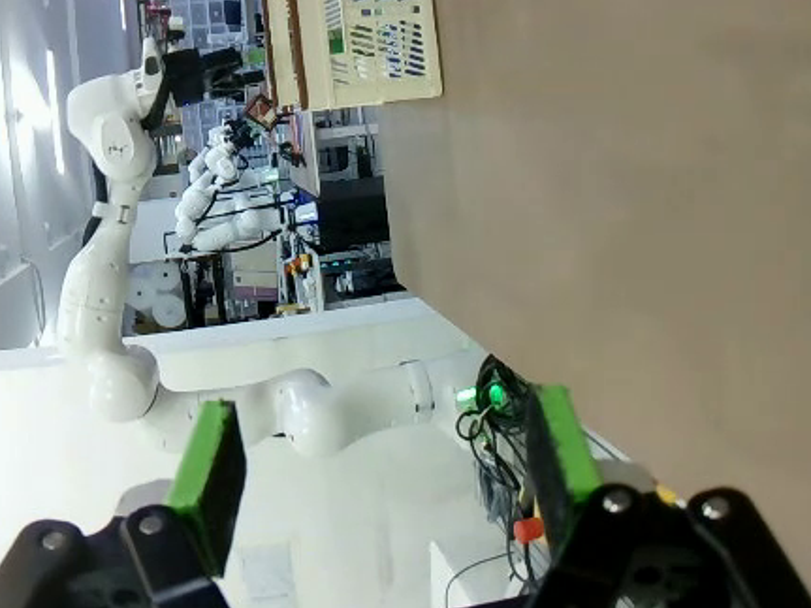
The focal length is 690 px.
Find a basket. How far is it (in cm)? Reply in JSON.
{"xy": [371, 21], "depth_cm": 86.0}
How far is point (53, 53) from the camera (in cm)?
448.3
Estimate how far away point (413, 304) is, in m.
2.07
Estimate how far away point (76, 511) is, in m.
1.89
